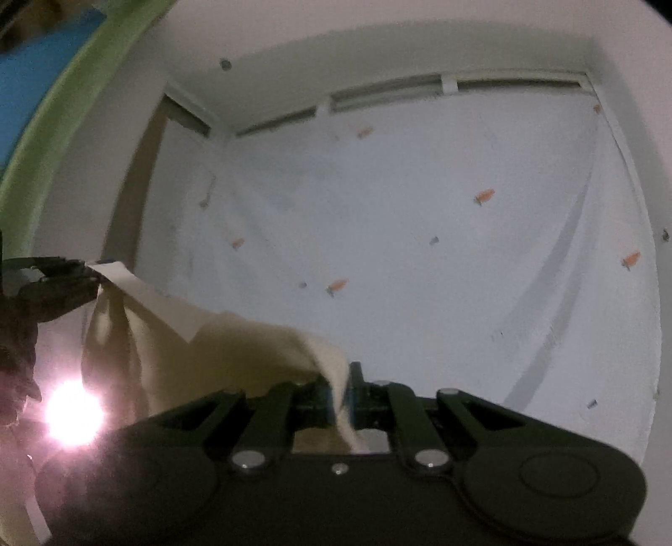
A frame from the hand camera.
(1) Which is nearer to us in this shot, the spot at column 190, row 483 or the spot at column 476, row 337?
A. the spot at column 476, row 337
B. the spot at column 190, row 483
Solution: B
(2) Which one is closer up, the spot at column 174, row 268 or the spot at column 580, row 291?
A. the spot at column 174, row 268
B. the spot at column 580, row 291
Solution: B
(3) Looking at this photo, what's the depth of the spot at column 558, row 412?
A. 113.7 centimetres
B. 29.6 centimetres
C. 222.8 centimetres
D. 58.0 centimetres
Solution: D
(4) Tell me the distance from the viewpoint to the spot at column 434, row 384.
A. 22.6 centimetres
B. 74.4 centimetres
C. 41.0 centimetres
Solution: B
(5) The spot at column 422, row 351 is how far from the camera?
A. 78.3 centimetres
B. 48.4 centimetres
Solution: A
